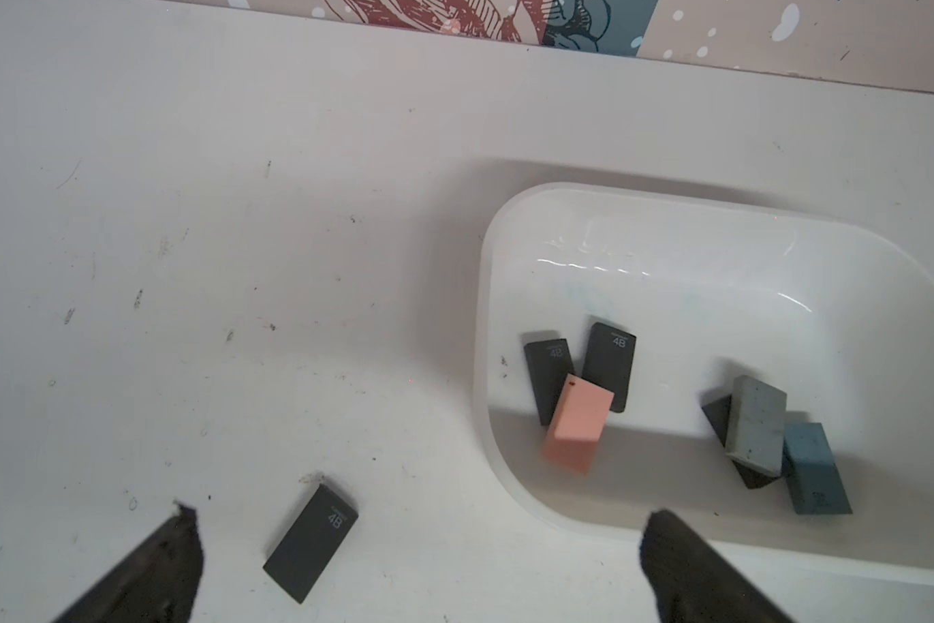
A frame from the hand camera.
In this photo, the way the black rectangular eraser located at (302, 556) must go, left or right, to reach the speckled grey eraser located at (755, 425) is right.
To place the pink eraser located at (583, 403) at the black rectangular eraser located at (302, 556), the robot would have to move it horizontally to the left in the image.
The black rectangular eraser located at (302, 556) is the target; the vertical direction the speckled grey eraser located at (755, 425) needs to travel in the image is down.
The way the black rectangular eraser located at (302, 556) must go, vertically in the frame, to land at the pink eraser located at (583, 403) is up.
